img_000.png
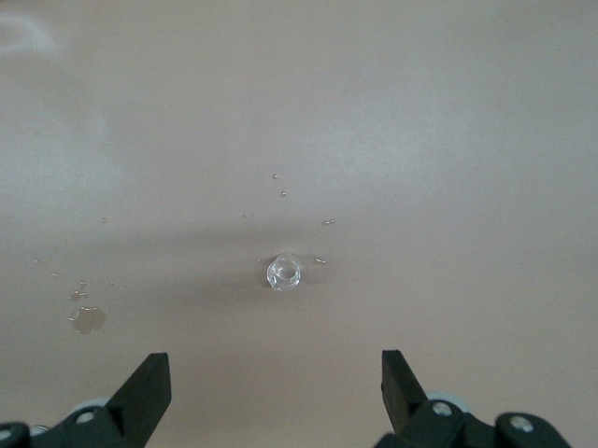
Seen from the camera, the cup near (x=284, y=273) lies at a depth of 0.610 metres.
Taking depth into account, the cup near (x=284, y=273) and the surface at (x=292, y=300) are 0.049 metres apart.
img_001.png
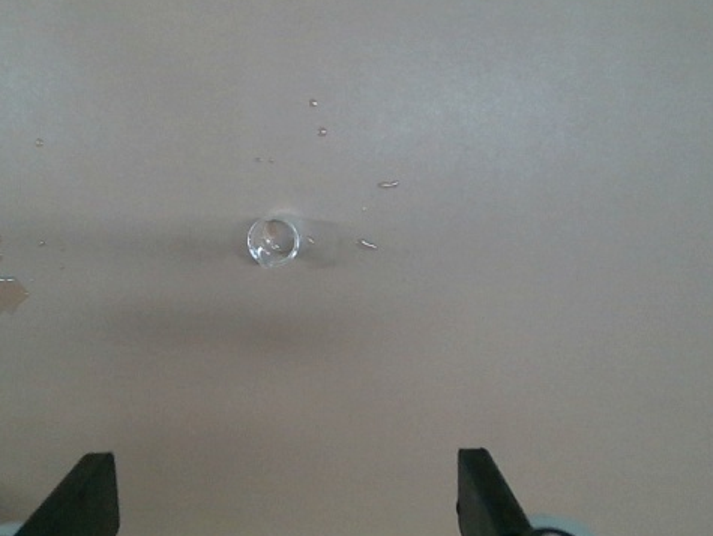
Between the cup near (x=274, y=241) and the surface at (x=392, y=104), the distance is 0.190 metres.
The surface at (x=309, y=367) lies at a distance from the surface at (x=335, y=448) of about 0.100 metres.
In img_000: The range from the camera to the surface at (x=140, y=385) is 0.124 metres.
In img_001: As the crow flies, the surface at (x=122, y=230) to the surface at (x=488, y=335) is 0.415 metres.
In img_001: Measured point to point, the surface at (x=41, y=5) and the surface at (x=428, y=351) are 0.551 metres apart.
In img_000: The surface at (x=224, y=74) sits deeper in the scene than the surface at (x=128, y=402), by 0.461 metres.
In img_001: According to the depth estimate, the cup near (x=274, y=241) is 0.622 metres from the camera.
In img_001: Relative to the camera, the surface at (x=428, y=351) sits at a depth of 0.643 metres.
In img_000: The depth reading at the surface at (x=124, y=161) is 0.598 metres.
